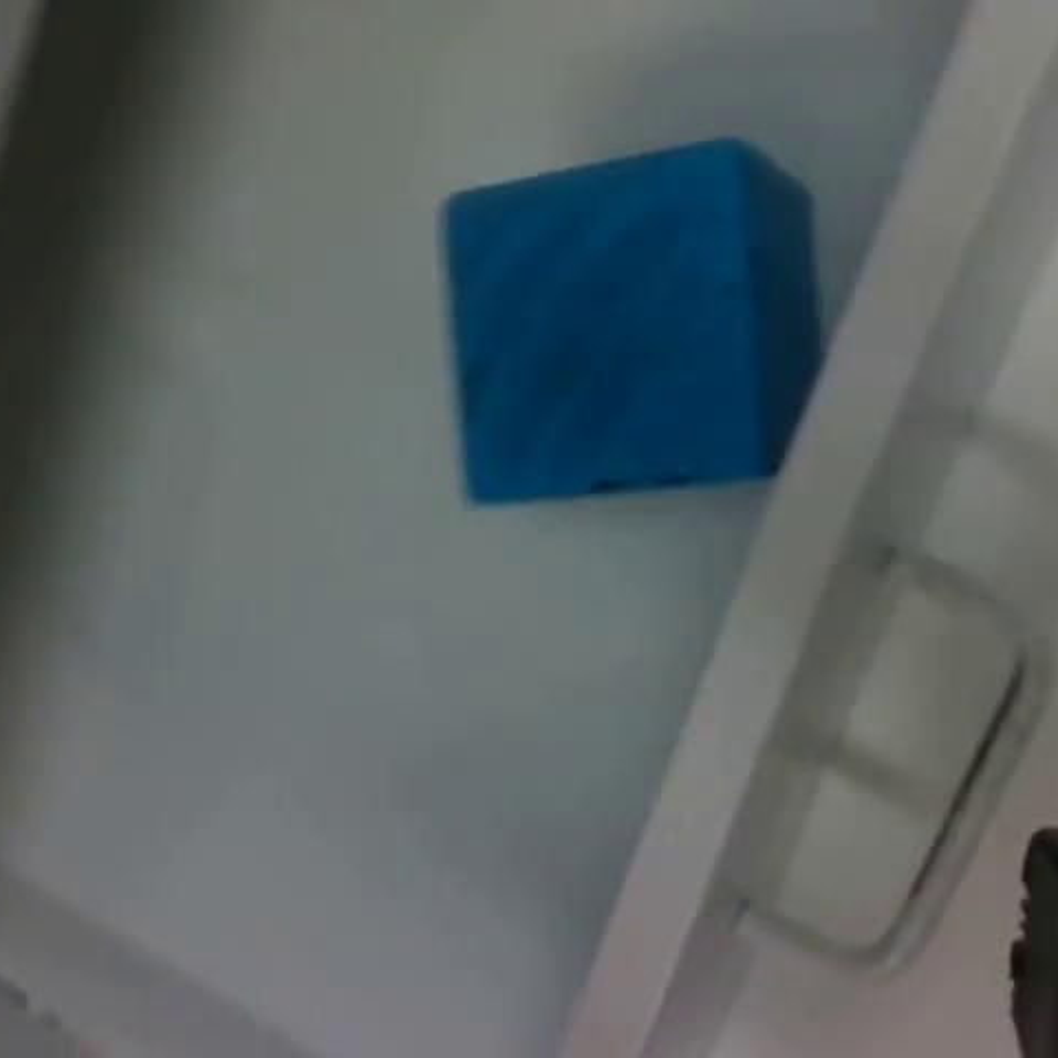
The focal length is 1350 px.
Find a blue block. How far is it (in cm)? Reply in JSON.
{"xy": [633, 296], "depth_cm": 20.3}
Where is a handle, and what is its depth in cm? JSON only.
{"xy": [937, 578], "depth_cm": 23.9}
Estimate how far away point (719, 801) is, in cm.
19.2
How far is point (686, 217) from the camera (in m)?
0.199
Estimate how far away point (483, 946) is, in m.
0.280
